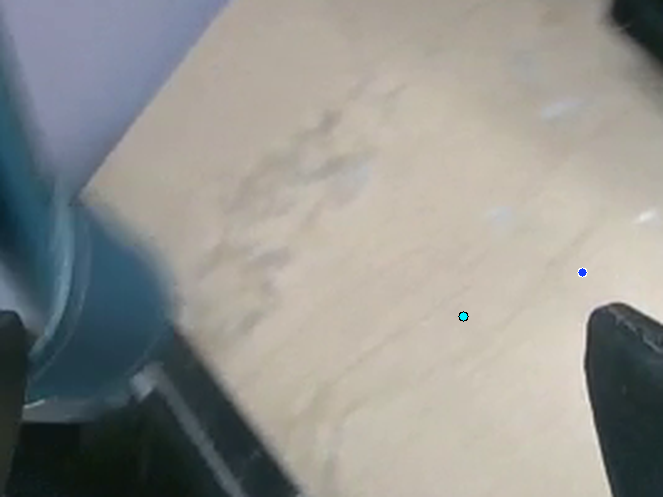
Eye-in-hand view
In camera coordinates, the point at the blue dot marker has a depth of 484 mm.
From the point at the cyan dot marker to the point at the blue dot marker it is 67 mm.
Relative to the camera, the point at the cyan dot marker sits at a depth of 516 mm.
